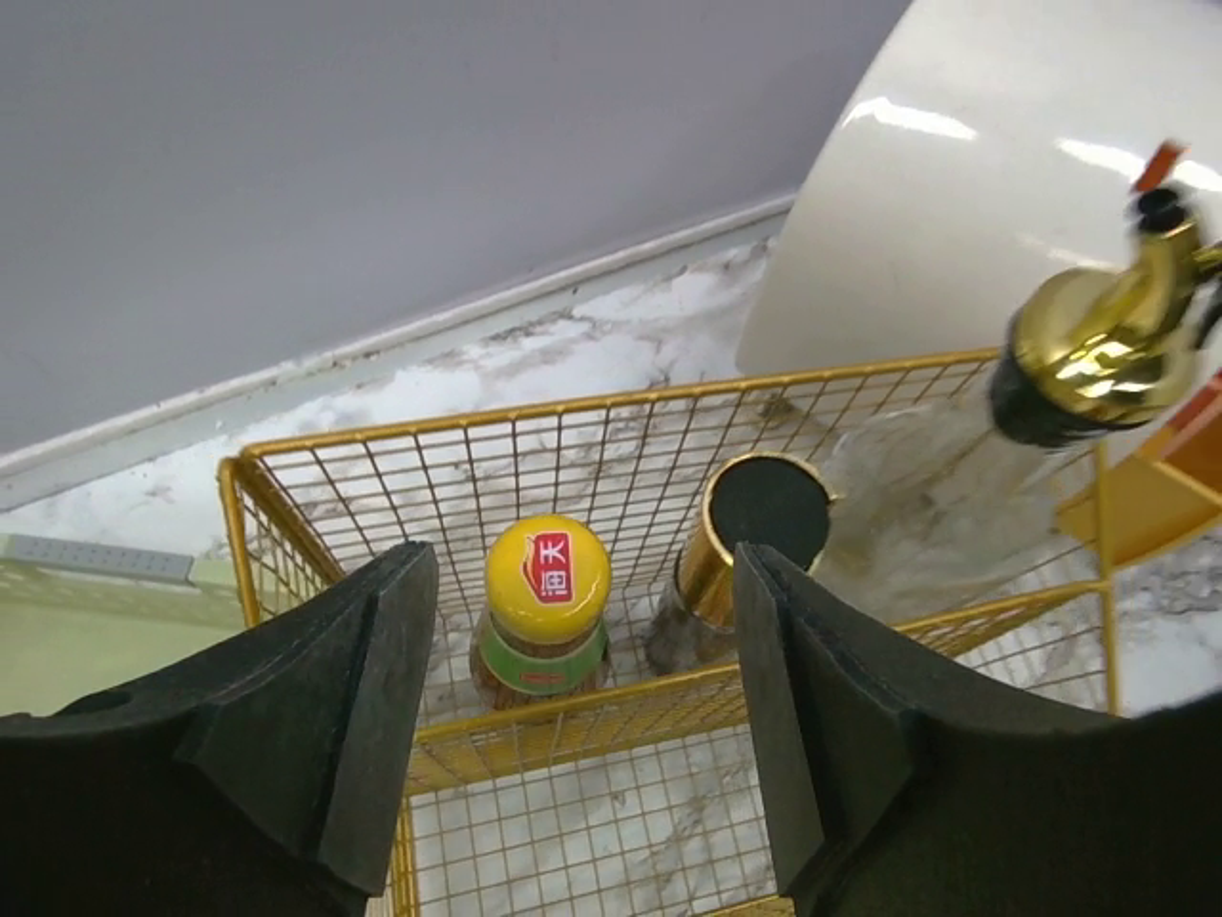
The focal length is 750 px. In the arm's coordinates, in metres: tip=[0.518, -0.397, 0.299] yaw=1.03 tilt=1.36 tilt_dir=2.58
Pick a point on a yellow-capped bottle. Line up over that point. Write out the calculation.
Yellow-capped bottle: at (541, 635)
Spot straight below the gripper: (569, 629)
Error right in the image ≈ -0.007 m
Error up in the image ≈ -0.002 m
Image right, in the arm's axes = (cos(yaw), sin(yaw)) = (cos(1.03), sin(1.03)) = (0.515, 0.857)
Image up, in the arm's axes = (-sin(yaw), cos(yaw)) = (-0.857, 0.515)
Move = error right × image right + error up × image up = -0.007 × (0.515, 0.857) + (-0.002) × (-0.857, 0.515) = (-0.002, -0.007) m
New position = tip + move = (0.518, -0.397) + (-0.002, -0.007) = (0.516, -0.404) m
Length of the move = √((-0.002)² + (-0.007)²) = 0.007 m
Lined up before the move (within 0.02 m)? 0.007 < 0.02, so yes
